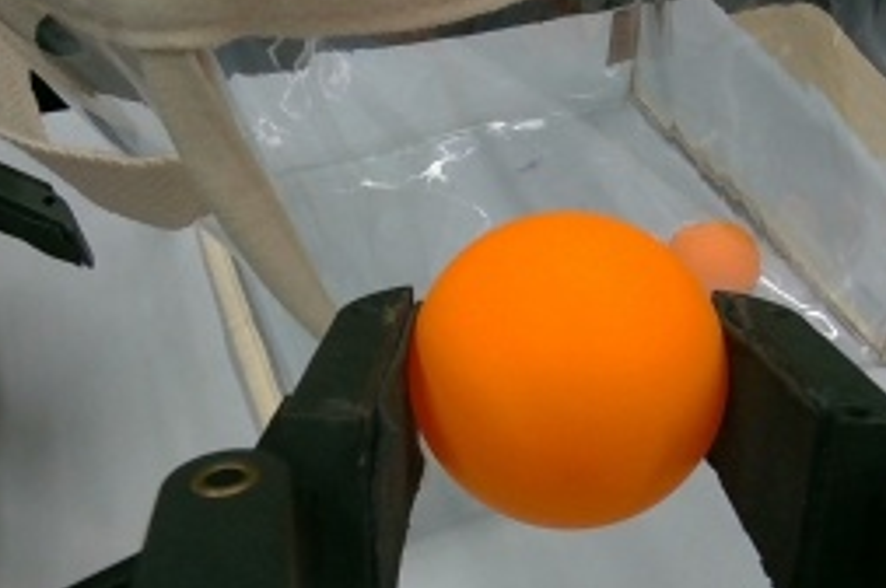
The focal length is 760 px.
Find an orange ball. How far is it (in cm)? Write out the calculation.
Position in the image: (716, 246)
Endpoints: (693, 226), (753, 285)
Size in pixels = sqrt((753 - 693)**2 + (285 - 226)**2) = 84 px
Physical size ~ 3.4 cm
Distance from the camera = focal length * physical size / size in pixels = 760 * 3.4 / 84 = 30.8 cm
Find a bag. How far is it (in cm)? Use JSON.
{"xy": [372, 71], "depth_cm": 42.5}
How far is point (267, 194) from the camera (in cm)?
12.3
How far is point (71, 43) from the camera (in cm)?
12.5
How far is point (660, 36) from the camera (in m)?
0.41
